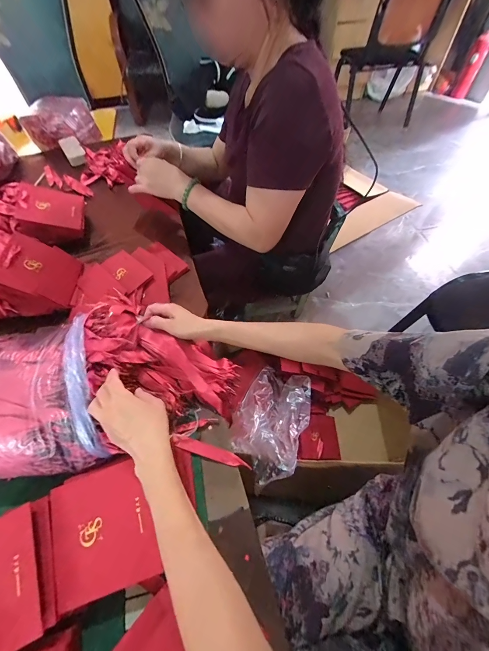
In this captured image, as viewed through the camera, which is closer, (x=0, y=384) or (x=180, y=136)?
(x=0, y=384)

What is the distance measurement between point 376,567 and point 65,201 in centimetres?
105.6

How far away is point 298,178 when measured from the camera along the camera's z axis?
69.8 cm

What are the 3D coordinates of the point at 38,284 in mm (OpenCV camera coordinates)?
(-440, -87, 573)

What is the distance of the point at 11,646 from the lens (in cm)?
29.8

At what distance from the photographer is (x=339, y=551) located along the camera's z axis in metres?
0.429

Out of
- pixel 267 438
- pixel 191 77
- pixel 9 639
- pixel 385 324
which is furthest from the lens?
pixel 191 77

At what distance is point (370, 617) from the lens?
41.0cm

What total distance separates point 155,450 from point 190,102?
5.241 feet

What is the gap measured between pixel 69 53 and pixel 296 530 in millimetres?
2003

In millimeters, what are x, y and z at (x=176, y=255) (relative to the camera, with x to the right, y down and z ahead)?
(-173, -179, 687)

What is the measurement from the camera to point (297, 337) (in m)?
0.457

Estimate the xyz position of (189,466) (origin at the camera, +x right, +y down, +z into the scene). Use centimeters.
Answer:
(-9.0, 23.1, 44.1)

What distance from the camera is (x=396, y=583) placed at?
1.305ft

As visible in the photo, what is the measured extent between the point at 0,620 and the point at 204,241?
3.308 ft

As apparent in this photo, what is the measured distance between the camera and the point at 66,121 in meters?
1.010

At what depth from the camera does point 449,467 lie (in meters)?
0.264

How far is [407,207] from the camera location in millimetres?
1123

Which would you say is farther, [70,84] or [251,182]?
[70,84]

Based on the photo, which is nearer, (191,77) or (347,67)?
(191,77)

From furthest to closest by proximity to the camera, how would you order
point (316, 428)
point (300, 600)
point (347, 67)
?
point (347, 67)
point (316, 428)
point (300, 600)

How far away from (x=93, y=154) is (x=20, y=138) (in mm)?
663

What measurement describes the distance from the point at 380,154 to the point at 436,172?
1.389 ft
